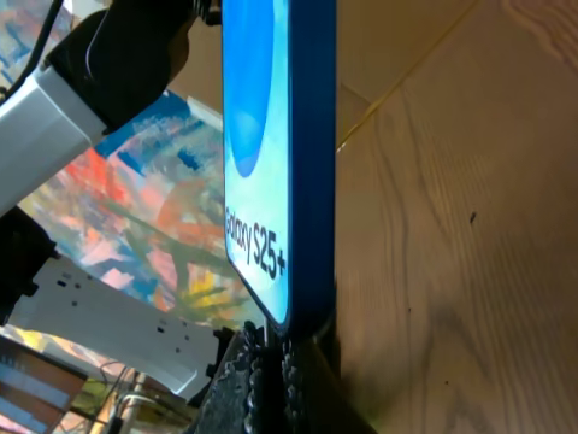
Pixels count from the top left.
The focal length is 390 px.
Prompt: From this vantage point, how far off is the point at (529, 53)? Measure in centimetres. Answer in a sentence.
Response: From the look of it, the point at (529, 53) is 47.8 centimetres from the camera.

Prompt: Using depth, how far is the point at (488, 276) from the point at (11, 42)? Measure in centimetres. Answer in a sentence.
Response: The distance from the point at (488, 276) to the point at (11, 42) is 95.1 centimetres.

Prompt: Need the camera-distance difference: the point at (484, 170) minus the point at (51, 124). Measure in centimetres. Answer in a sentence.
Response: The depth gap between the point at (51, 124) and the farther point at (484, 170) is 20.1 centimetres.

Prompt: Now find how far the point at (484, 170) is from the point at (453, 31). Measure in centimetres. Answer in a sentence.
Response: Taking depth into account, the point at (453, 31) and the point at (484, 170) are 34.5 centimetres apart.

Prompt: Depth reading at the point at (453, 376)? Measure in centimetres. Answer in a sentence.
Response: The point at (453, 376) lies at roughly 35.6 centimetres from the camera.

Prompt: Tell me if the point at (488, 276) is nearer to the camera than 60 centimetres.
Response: yes

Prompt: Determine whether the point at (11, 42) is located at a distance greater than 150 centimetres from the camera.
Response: no

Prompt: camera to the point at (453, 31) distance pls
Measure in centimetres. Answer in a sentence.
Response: The estimated depth of the point at (453, 31) from the camera is 66.9 centimetres.

